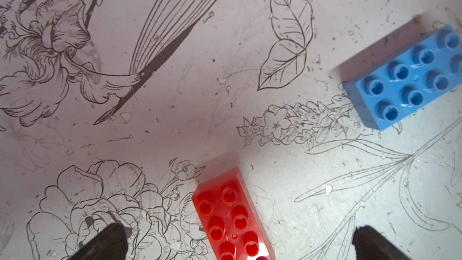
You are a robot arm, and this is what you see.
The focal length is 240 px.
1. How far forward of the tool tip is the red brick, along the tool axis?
3.6 cm.
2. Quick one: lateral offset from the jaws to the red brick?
Left by 0.5 cm.
